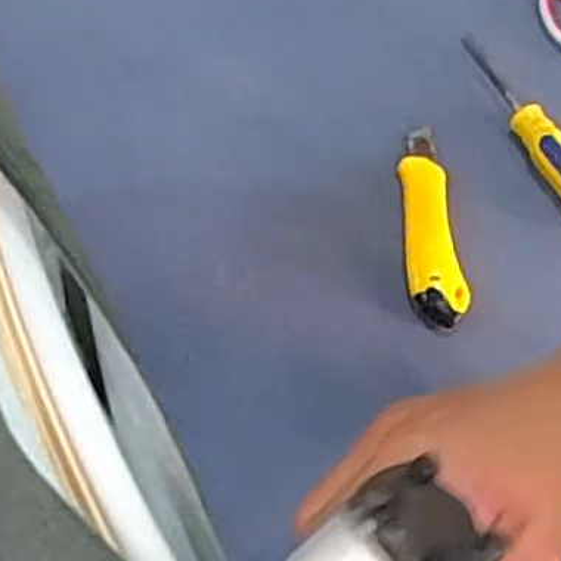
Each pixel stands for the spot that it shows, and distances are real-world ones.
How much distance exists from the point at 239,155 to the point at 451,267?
174 millimetres

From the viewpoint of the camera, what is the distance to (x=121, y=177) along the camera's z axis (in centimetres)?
66.3

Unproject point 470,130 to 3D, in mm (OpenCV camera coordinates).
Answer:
(145, -114, 726)

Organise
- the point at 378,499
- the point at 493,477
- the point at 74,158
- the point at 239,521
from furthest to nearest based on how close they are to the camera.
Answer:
1. the point at 74,158
2. the point at 239,521
3. the point at 493,477
4. the point at 378,499

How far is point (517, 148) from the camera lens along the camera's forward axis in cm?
72.0

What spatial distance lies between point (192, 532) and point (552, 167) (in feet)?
1.42

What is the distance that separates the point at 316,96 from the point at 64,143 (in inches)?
7.80

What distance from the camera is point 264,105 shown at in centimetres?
71.4

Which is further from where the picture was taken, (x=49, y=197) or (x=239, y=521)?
(x=239, y=521)

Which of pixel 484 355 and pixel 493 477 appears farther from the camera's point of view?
pixel 484 355

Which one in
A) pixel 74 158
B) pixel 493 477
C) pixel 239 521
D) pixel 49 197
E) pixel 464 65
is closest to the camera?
pixel 493 477

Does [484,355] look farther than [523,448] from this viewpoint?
Yes

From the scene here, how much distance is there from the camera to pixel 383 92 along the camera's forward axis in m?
0.73

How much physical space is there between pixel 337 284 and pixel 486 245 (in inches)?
4.50

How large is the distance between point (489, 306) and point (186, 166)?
237 mm

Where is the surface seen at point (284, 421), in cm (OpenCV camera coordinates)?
(0.2, 9.3, 59.8)

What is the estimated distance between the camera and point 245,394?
0.60 metres

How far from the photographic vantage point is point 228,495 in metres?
0.58

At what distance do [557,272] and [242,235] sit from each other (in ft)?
0.73

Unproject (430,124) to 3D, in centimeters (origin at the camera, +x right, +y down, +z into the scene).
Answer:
(11.5, -11.8, 72.6)

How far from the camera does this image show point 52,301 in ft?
1.33

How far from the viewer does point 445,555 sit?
0.25m

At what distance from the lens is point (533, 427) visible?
12.57 inches
